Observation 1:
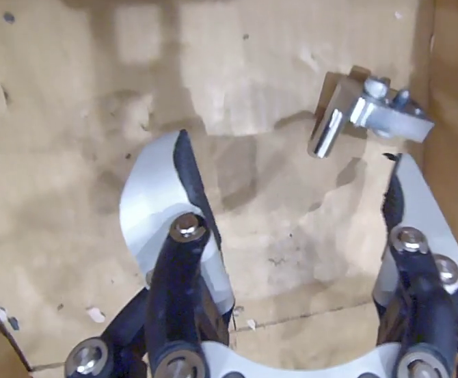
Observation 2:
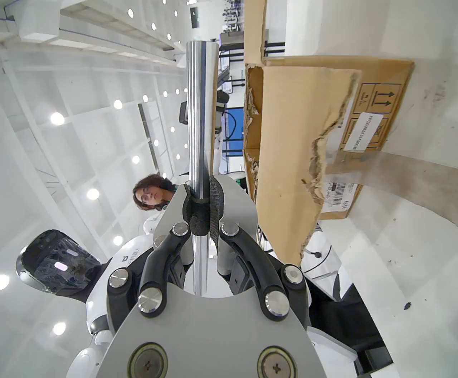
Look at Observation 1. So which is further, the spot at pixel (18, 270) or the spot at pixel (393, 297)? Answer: the spot at pixel (18, 270)
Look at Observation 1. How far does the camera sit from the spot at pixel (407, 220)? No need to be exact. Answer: 9 cm
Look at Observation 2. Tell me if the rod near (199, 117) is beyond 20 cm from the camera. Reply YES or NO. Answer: NO
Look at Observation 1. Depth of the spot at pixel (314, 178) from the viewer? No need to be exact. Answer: 16 cm
